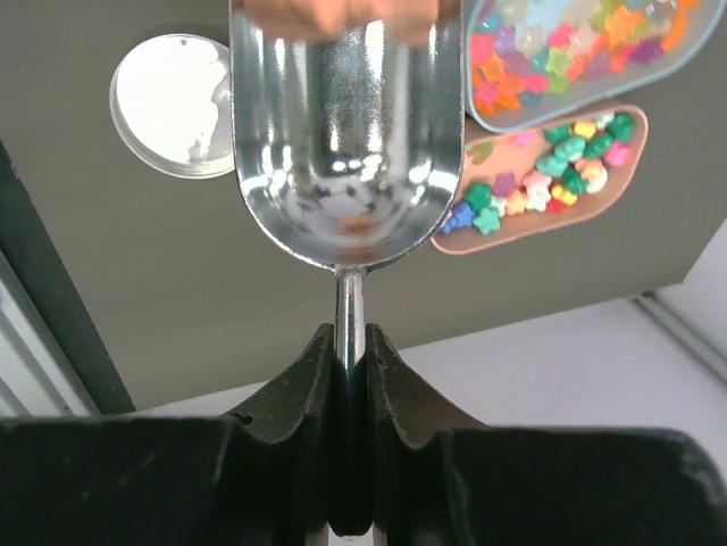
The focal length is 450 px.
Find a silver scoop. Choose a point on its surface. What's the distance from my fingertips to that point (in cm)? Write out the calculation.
Where the fingertips would meet: pixel (352, 337), depth ~ 14.9 cm
Silver scoop: pixel (347, 125), depth ~ 11.0 cm
Forward = object depth - fingertip depth = 11.0 - 14.9 = -3.9 cm
Right of the fingertips ~ 0.0 cm
Down from the fingertips ~ -5.8 cm
Total distance = sqrt(forward**2 + right**2 + down**2) = sqrt((-3.9)**2 + 0.0**2 + (-5.8)**2) = 7.0 cm
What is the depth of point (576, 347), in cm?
59.8
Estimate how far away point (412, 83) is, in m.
0.108
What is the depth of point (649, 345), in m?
0.610
